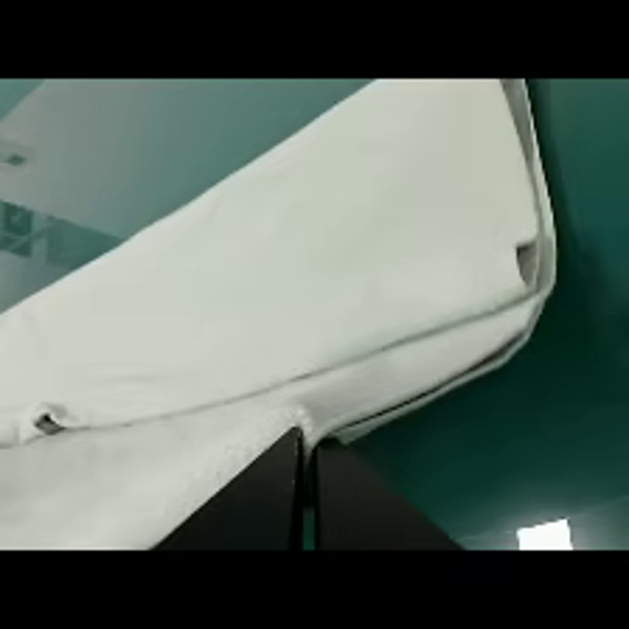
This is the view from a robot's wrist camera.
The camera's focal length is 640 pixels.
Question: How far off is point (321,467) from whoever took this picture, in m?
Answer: 0.139 m.

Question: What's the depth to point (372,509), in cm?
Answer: 11.6 cm.

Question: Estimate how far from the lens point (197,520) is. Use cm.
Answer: 11.3 cm.

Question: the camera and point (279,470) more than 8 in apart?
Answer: No.

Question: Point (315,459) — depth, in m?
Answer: 0.144 m.

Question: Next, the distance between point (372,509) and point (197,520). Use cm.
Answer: 3.1 cm.

